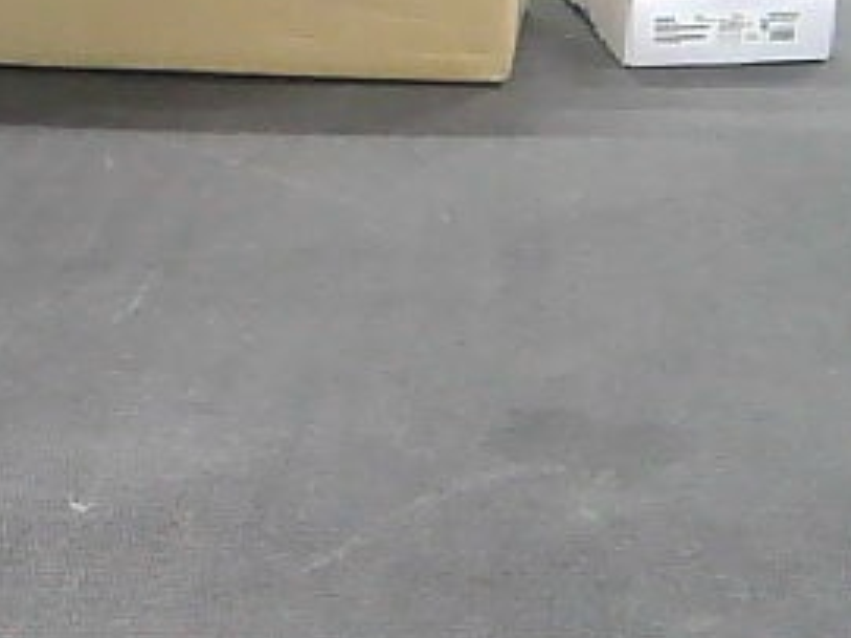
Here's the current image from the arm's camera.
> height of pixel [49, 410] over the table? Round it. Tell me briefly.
Measured up from the table, pixel [49, 410] is at 0 cm.
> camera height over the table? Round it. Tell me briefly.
The lens's height over the table is 24 cm.
